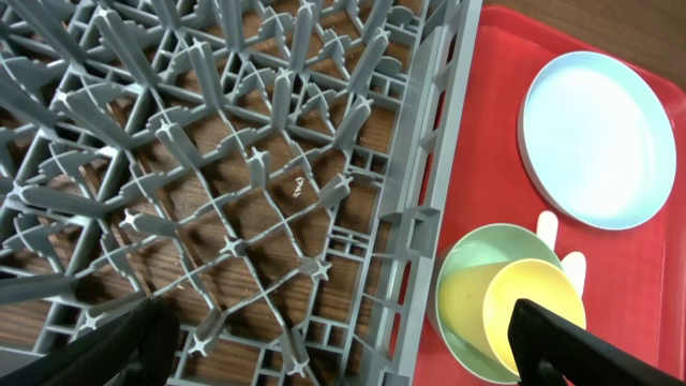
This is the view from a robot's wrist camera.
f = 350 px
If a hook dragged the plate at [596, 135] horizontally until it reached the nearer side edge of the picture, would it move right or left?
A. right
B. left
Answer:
A
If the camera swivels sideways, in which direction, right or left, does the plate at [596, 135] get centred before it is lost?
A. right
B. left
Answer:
A
